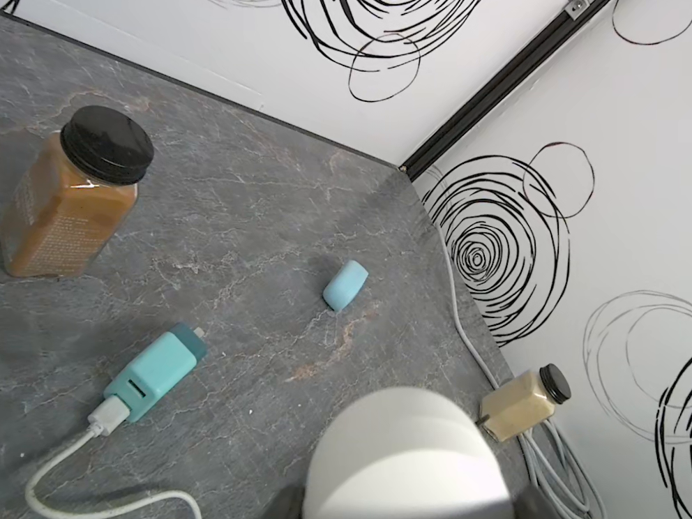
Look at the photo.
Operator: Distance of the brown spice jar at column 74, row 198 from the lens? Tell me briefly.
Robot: Estimated at 0.251 meters.
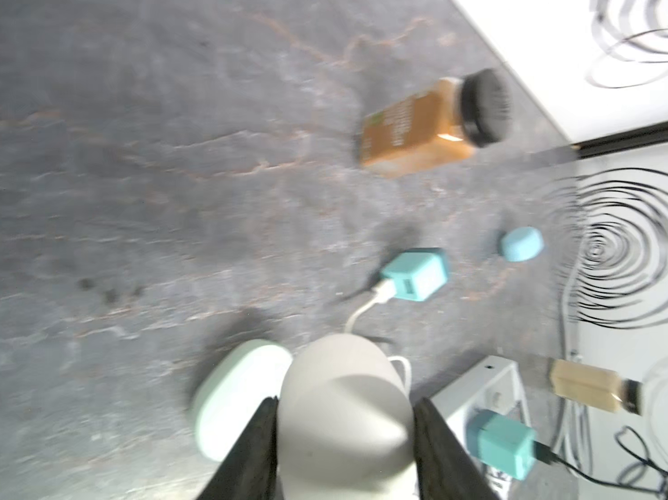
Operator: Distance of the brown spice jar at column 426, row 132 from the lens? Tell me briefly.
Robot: Estimated at 0.197 meters.
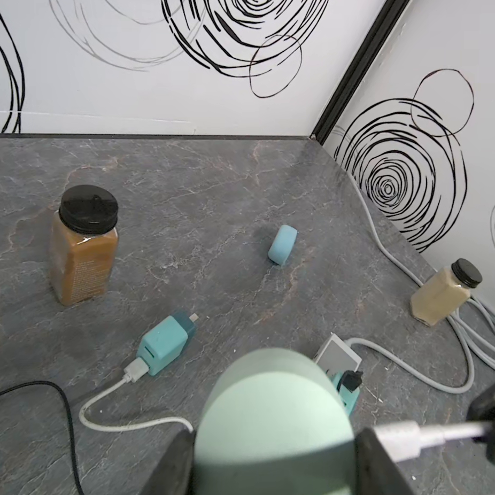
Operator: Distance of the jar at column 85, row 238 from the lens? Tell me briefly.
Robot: Estimated at 0.291 meters.
